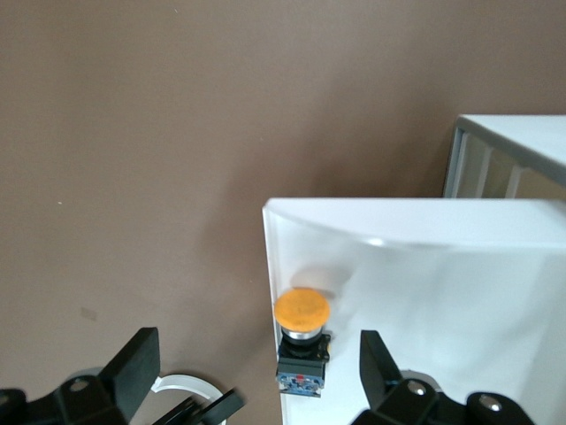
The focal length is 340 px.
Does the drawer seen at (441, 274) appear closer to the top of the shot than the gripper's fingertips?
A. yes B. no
A
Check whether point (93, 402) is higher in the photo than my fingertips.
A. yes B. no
B
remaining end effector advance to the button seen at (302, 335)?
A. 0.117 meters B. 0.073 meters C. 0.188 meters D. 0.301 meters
B
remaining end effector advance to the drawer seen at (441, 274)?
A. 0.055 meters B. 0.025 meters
A
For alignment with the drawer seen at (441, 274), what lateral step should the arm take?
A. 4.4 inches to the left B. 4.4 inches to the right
B
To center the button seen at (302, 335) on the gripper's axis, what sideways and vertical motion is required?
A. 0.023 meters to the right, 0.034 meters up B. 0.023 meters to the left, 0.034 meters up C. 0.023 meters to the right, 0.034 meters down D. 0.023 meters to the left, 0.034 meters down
C
